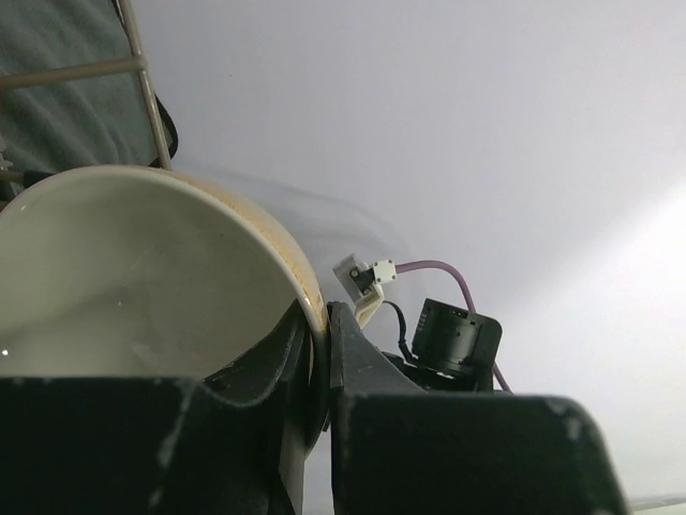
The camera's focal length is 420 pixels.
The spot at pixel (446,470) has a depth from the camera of 3.0 centimetres.
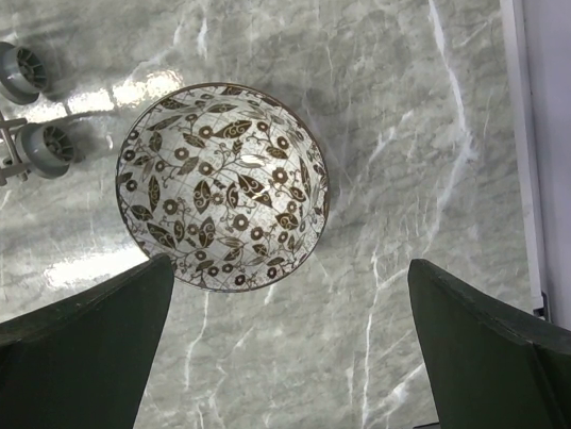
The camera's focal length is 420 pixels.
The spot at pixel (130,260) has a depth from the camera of 30.9 centimetres.
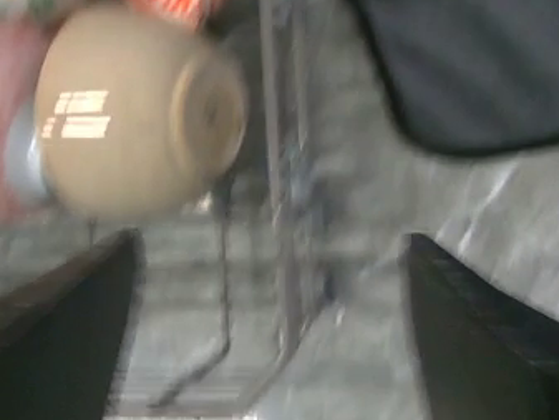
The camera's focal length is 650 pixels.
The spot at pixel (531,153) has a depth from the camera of 40.2 centimetres.
